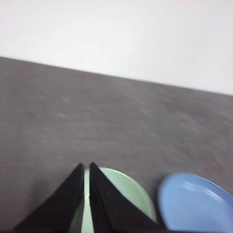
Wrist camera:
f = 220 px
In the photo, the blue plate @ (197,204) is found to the right of the gripper.
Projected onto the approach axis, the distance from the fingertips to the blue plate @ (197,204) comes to 25.4 cm.
